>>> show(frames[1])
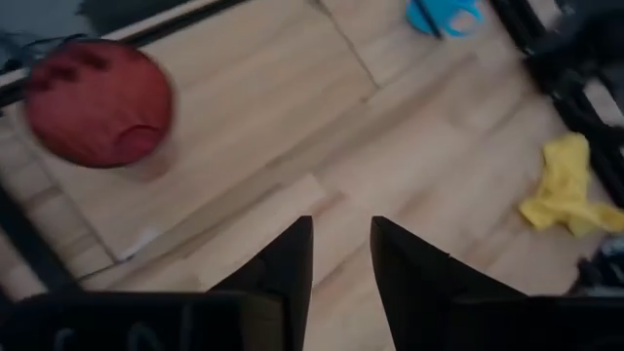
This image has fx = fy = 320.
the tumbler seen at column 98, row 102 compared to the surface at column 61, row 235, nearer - The tumbler seen at column 98, row 102
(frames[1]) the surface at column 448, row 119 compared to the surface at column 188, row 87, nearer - The surface at column 188, row 87
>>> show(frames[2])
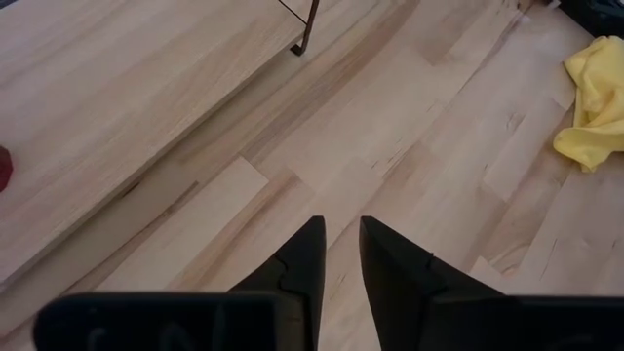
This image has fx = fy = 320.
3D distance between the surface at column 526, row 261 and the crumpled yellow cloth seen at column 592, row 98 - 10.4 inches
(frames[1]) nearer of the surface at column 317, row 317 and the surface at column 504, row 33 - The surface at column 317, row 317
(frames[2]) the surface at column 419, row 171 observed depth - 14.9 inches
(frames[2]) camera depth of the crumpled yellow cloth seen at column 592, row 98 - 17.5 inches
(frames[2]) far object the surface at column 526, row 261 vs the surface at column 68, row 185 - The surface at column 526, row 261
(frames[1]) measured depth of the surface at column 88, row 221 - 13.0 inches
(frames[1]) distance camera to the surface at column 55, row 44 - 14.8 inches
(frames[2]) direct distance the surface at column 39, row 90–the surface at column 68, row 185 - 3.6 inches
